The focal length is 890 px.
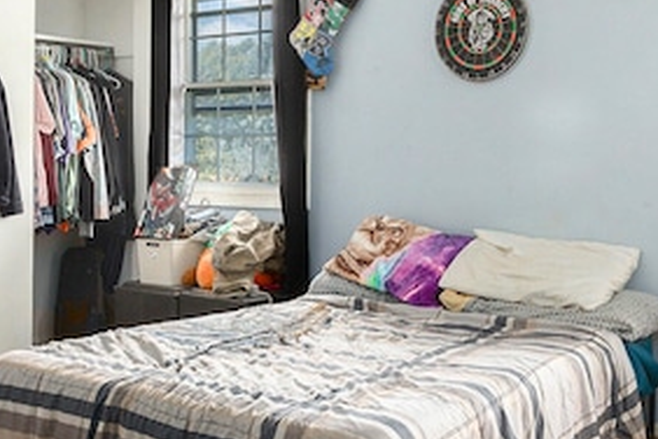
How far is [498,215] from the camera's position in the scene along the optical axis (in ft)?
13.9

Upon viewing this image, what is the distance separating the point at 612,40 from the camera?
3880 mm

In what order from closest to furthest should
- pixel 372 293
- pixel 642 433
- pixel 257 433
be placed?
pixel 257 433 < pixel 642 433 < pixel 372 293

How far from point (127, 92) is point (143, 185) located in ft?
1.99

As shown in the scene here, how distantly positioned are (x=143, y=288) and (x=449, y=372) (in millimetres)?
2503

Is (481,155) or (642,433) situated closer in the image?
(642,433)

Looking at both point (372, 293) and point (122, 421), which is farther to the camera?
point (372, 293)

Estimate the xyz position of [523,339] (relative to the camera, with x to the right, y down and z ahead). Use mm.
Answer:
(727, 446, 3280)

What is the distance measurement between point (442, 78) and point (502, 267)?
3.59 ft

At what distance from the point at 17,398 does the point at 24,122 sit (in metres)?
2.48

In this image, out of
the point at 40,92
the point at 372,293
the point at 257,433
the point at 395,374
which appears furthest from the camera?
the point at 40,92

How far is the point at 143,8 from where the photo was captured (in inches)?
221

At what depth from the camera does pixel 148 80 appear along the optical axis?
5.64 metres

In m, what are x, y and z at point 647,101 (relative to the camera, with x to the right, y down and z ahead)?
(1.40, -0.52, 3.80)

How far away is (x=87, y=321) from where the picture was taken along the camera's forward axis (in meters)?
5.69

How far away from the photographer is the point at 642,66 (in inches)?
150

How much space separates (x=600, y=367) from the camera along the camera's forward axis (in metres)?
3.16

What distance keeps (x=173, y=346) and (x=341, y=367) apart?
621mm

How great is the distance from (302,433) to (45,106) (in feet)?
11.4

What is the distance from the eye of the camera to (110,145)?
18.3 ft

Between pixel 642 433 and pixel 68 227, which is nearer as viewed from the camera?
pixel 642 433

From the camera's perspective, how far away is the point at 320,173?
4.93m

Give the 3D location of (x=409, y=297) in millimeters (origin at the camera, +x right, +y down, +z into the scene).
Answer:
(360, 344, 3931)
